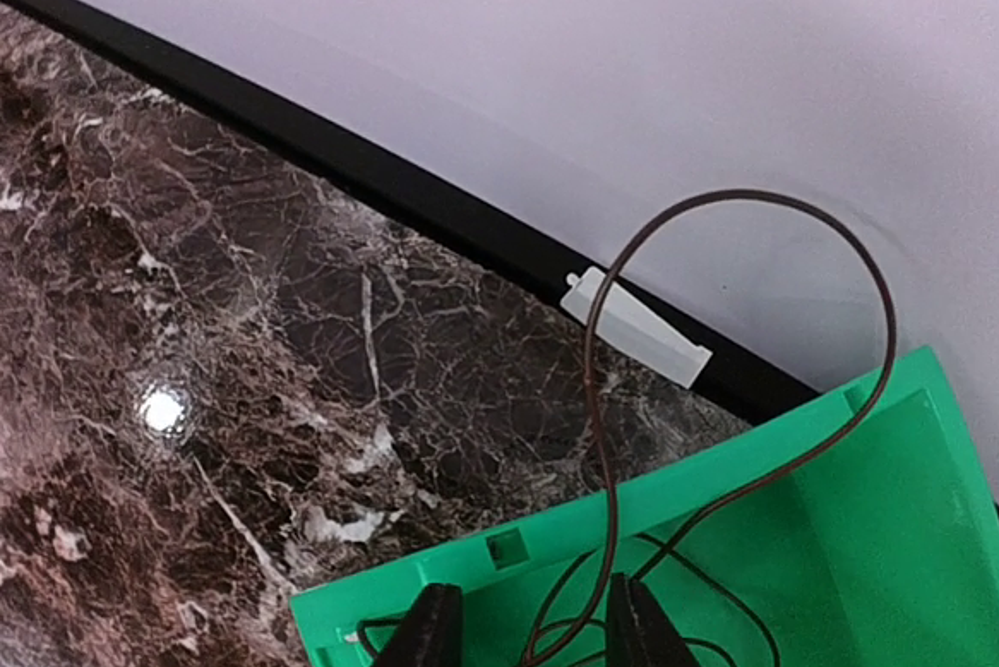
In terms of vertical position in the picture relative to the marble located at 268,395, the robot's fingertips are further down.
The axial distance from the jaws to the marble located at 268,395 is 9.0 cm.
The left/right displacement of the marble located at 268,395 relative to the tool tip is 9.0 cm left.
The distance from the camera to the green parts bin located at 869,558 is 16.4 cm.
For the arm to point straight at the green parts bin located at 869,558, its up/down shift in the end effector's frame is 5.9 cm down.
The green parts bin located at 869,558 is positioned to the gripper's right.
